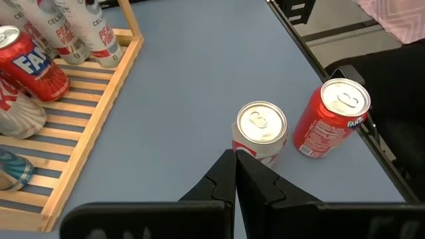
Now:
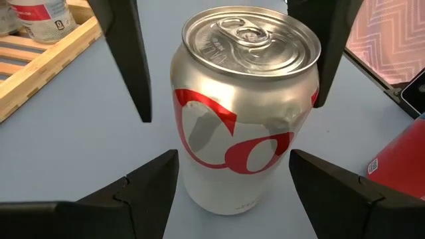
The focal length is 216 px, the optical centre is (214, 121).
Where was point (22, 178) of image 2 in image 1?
[127, 145]
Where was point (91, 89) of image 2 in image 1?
[143, 95]
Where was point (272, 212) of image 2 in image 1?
hidden
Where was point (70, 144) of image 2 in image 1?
[142, 127]
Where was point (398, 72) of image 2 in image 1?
[404, 22]
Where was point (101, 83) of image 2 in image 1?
[148, 90]
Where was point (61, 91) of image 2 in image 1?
[128, 98]
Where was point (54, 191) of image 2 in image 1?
[143, 150]
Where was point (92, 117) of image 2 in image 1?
[149, 111]
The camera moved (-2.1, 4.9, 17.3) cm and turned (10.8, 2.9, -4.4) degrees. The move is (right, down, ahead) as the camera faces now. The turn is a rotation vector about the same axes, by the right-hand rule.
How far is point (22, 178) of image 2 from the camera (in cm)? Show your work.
Same point in image 1: (127, 145)
Lens distortion: small
With the camera's turn undone = (127, 145) rotated by (-10.8, -2.9, 4.4) degrees = (107, 181)
Disparity in x = 107 - 22 = 85 px
Pixels from centre = 107 - 214 = -107 px
Depth = (focal length * move right - pixels from centre * move ahead) / disparity = (216 * (-2.1) - (-107) * 17.3) / 85 = (-453.6 - (-1851.1)) / 85 = 1397.5 / 85 = 16.4 cm
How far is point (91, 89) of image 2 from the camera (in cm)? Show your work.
Same point in image 1: (143, 95)
Lens distortion: small
With the camera's turn undone = (143, 95) rotated by (-10.8, -2.9, 4.4) degrees = (132, 130)
Disparity in x = 132 - 91 = 41 px
Pixels from centre = 132 - 214 = -82 px
Depth = (focal length * move right - pixels from centre * move ahead) / disparity = (216 * (-2.1) - (-82) * 17.3) / 41 = (-453.6 - (-1418.6)) / 41 = 965 / 41 = 23.5 cm
